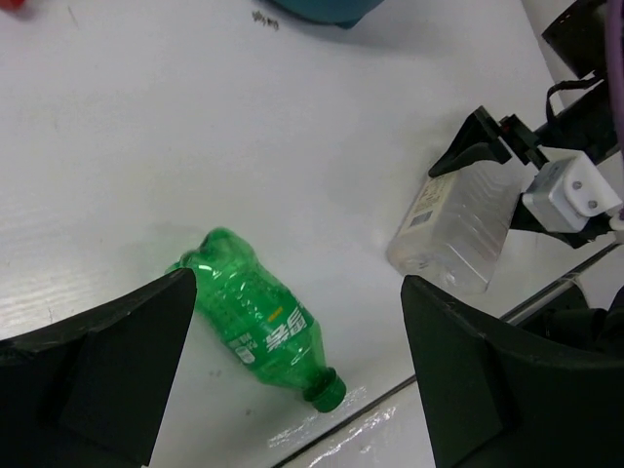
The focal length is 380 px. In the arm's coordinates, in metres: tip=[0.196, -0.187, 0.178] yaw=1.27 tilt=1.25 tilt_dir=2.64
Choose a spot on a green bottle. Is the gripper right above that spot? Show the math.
Green bottle: at (252, 311)
Spot straight below the gripper: (207, 311)
Gap right in the image ≈ 0.026 m
Gap up in the image ≈ 0.001 m
Image right, in the arm's axes = (cos(yaw), sin(yaw)) = (cos(1.27), sin(1.27)) = (0.296, 0.955)
Image up, in the arm's axes = (-sin(yaw), cos(yaw)) = (-0.955, 0.296)
Move = gap right × image right + gap up × image up = 0.026 × (0.296, 0.955) + 0.001 × (-0.955, 0.296) = (0.007, 0.025) m
New position = tip + move = (0.196, -0.187) + (0.007, 0.025) = (0.203, -0.162) m
Distance to move = √(0.007² + 0.025²) = 0.026 m
Lined up (within 0.02 m)? 0.026 ≥ 0.02, so no
